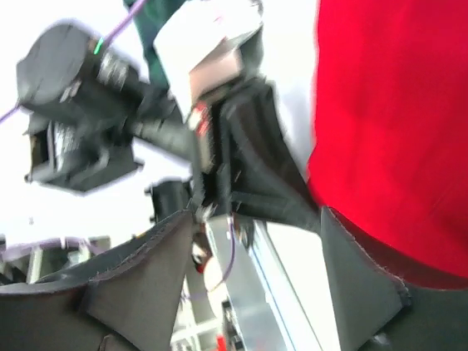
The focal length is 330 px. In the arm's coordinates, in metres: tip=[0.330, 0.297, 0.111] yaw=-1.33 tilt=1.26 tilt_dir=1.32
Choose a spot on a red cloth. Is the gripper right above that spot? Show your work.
Red cloth: pixel (421, 157)
Going straight down, the gripper lands at: (392, 187)
Error right in the picture ≈ 0.015 m
Error up in the picture ≈ 0.022 m
Picture right, in the arm's axes = (cos(yaw), sin(yaw)) = (cos(-1.33), sin(-1.33)) = (0.238, -0.971)
Picture up, in the arm's axes = (-sin(yaw), cos(yaw)) = (0.971, 0.238)
Move = error right × picture right + error up × picture up = 0.015 × (0.238, -0.971) + 0.022 × (0.971, 0.238) = (0.025, -0.009) m
New position = tip + move = (0.330, 0.297) + (0.025, -0.009) = (0.355, 0.288) m
Length of the move = √(0.025² + (-0.009)²) = 0.027 m
Lined up (within 0.02 m)? 0.027 ≥ 0.02, so no
